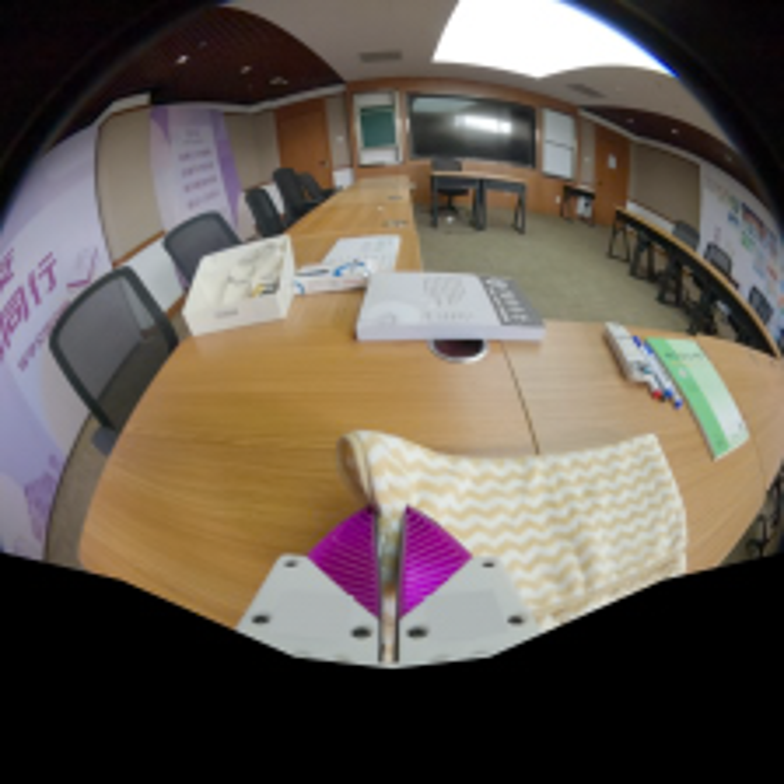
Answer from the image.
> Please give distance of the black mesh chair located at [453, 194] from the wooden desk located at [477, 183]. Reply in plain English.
The distance from the black mesh chair located at [453, 194] to the wooden desk located at [477, 183] is 64.6 centimeters.
